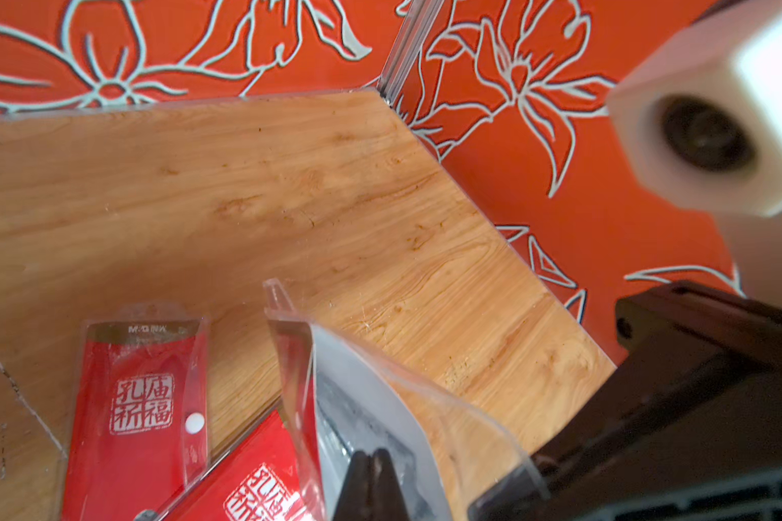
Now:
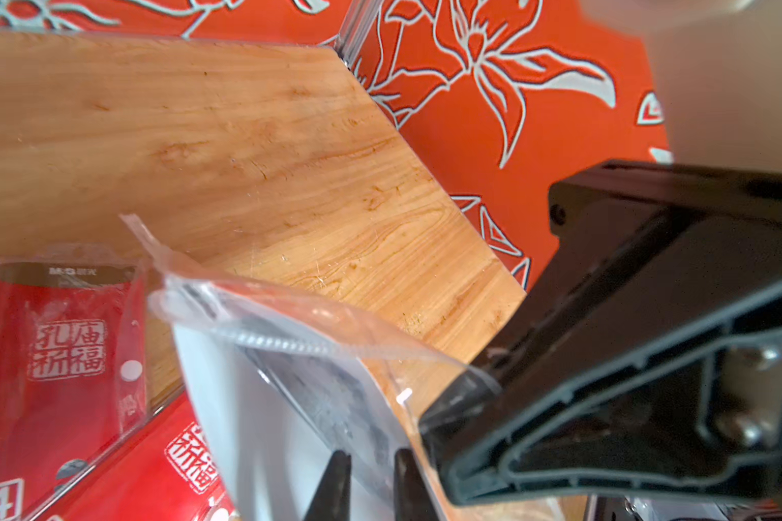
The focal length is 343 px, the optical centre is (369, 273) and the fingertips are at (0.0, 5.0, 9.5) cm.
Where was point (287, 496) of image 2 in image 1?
out of view
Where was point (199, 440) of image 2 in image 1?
[254, 494]
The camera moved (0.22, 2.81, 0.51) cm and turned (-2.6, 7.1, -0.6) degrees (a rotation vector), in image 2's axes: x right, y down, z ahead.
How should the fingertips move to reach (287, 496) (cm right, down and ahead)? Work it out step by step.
Match in image 1: out of view, so can't triangulate
Estimated depth ≈ 10.6 cm
Right of the camera ≈ -2.6 cm
Down from the camera ≈ 6.5 cm
Offset = (right, down, depth) - fingertips = (-2.6, 6.5, 10.6) - (0.0, 5.0, 9.5) = (-2.6, 1.5, 1.1) cm
Between the fingers? maybe
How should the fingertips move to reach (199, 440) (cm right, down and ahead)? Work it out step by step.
Match in image 1: (254, 494)
Lens distortion: small, but non-square pixels can throw off triangulation
Estimated depth ≈ 22.7 cm
Right of the camera ≈ -11.3 cm
Down from the camera ≈ 10.5 cm
Offset = (right, down, depth) - fingertips = (-11.3, 10.5, 22.7) - (0.0, 5.0, 9.5) = (-11.3, 5.5, 13.2) cm
Between the fingers? no
